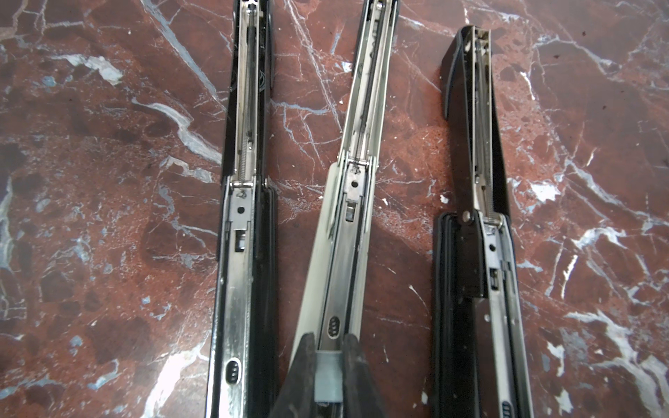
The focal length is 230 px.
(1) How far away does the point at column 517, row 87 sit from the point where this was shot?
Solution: 19.8 centimeters
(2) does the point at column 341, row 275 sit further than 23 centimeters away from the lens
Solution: No
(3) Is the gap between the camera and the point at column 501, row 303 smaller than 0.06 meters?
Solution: No
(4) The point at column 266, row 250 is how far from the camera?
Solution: 13.2 centimeters
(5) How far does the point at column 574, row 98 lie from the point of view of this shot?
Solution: 19.9 centimeters
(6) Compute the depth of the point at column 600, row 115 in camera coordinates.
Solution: 19.6 centimeters
